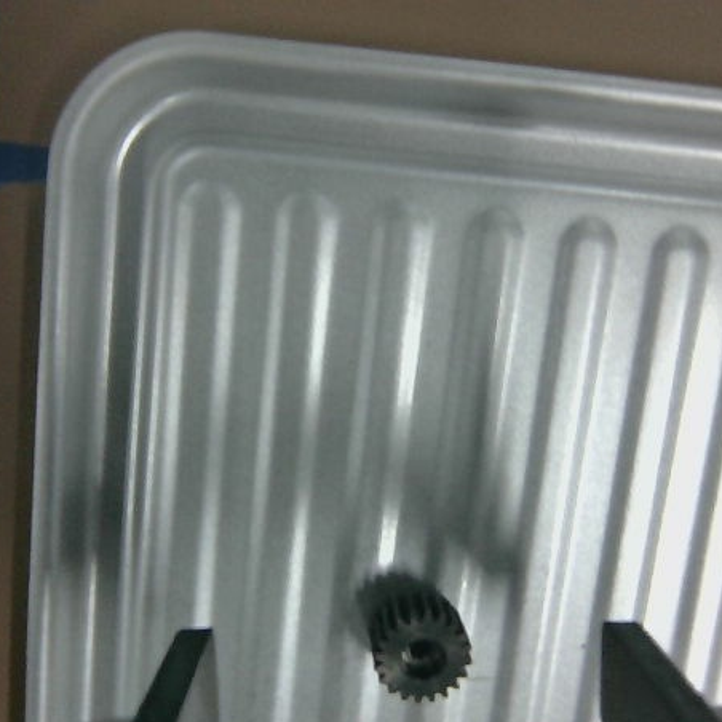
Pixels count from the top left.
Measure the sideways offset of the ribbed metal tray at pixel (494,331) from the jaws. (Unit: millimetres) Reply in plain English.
Something like 20 mm right.
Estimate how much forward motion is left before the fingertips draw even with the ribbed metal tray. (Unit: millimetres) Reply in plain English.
Still 10 mm.
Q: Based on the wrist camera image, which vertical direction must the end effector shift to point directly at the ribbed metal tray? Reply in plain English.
It's up.
